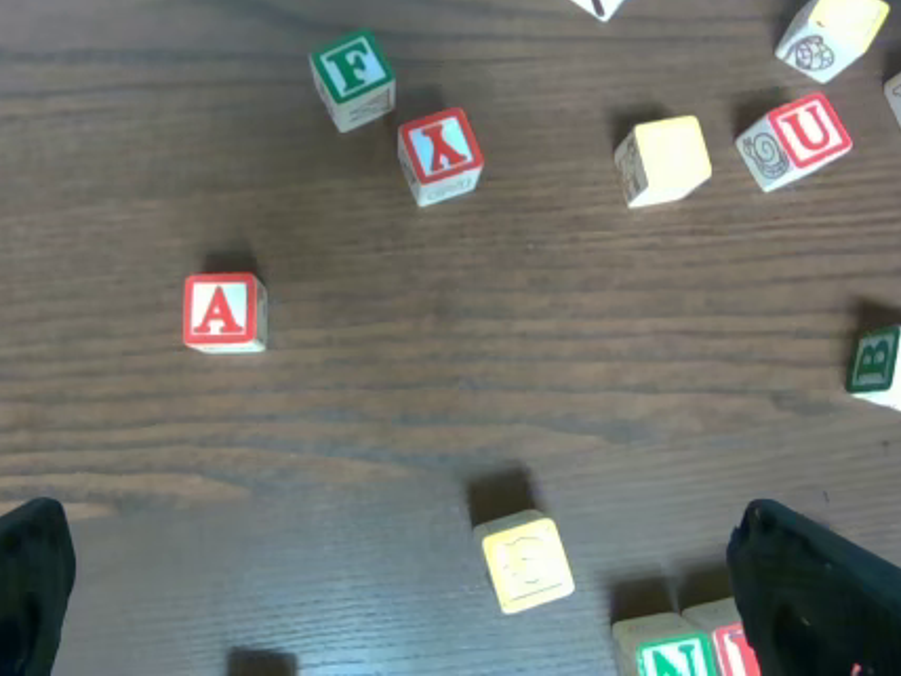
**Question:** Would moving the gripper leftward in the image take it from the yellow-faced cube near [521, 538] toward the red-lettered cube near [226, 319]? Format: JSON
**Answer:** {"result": "yes"}

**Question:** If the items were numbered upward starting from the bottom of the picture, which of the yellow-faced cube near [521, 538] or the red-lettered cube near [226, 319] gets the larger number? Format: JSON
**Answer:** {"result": "the red-lettered cube"}

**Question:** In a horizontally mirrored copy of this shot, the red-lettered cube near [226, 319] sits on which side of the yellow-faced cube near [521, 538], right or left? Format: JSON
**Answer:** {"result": "right"}

